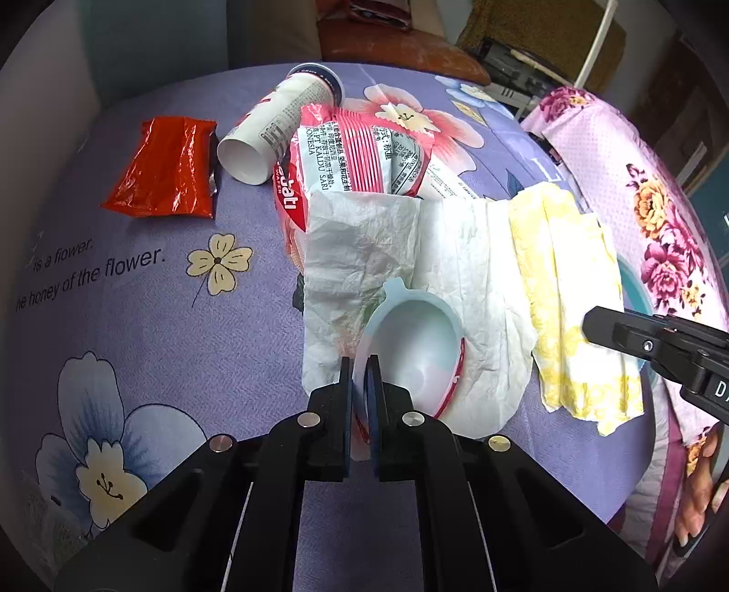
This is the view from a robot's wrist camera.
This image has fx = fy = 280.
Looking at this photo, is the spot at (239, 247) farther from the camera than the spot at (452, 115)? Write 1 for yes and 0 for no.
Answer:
0
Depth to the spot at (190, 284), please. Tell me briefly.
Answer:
Somewhere near 13.8 cm.
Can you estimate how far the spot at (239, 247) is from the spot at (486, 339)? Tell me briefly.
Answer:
Close to 14.3 cm.
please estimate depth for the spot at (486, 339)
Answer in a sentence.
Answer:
The camera is 12.6 cm from the spot at (486, 339).
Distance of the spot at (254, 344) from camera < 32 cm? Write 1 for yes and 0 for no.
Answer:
1
